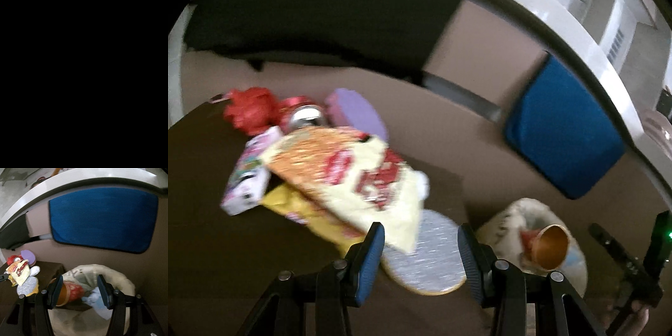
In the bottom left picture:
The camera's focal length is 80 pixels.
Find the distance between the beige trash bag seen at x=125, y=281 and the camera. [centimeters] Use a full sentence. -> The range from the camera to the beige trash bag seen at x=125, y=281 is 18.3 centimeters.
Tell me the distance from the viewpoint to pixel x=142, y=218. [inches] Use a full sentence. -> Pixel x=142, y=218 is at a depth of 7.0 inches.
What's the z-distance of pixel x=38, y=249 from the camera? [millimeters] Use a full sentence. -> Pixel x=38, y=249 is at a depth of 356 millimeters.
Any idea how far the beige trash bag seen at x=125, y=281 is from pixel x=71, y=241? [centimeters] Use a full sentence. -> The beige trash bag seen at x=125, y=281 and pixel x=71, y=241 are 22.0 centimeters apart.
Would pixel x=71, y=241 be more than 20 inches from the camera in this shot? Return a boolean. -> False
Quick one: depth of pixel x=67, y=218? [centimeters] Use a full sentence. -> Pixel x=67, y=218 is at a depth of 24.0 centimeters.
